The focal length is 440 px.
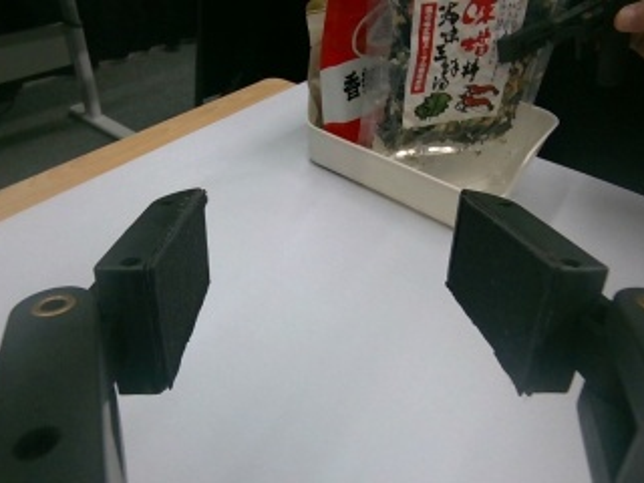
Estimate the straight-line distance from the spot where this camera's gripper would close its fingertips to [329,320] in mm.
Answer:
236

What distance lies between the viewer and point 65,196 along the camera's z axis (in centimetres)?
40.9

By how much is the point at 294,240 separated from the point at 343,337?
0.366ft

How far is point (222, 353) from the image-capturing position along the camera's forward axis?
301 millimetres

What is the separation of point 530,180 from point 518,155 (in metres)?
0.074

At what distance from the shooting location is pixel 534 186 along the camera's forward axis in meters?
0.527

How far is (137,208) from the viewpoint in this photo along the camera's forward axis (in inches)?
16.08

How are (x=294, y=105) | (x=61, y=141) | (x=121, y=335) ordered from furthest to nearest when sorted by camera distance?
(x=61, y=141)
(x=294, y=105)
(x=121, y=335)

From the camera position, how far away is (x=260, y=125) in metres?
0.563

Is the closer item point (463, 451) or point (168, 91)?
point (463, 451)

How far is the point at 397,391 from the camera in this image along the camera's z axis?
29.8cm

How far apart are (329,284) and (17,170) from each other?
1.617 m

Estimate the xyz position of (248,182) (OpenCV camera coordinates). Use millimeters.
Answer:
(-79, -63, 464)

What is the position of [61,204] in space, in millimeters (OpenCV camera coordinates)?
(-245, -35, 398)

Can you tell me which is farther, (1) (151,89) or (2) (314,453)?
(1) (151,89)

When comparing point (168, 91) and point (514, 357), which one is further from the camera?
point (168, 91)

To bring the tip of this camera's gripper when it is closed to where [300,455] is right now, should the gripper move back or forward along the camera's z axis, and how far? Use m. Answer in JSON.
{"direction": "forward", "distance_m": 0.149}

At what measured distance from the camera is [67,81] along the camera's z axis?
2.088m

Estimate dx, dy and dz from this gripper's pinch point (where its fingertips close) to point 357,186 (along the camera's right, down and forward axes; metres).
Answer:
(0.038, -0.056, 0.371)

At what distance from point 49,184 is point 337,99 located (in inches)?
12.30

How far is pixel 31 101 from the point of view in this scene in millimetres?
1897

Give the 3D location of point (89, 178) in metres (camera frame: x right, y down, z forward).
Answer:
(-0.247, -0.067, 0.452)

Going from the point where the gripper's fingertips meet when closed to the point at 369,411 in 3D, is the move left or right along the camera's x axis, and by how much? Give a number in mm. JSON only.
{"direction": "right", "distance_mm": 30}

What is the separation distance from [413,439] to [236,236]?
0.221 meters

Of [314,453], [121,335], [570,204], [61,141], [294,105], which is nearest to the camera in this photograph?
[121,335]

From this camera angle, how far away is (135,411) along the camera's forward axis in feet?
0.851

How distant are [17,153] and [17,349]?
6.291ft
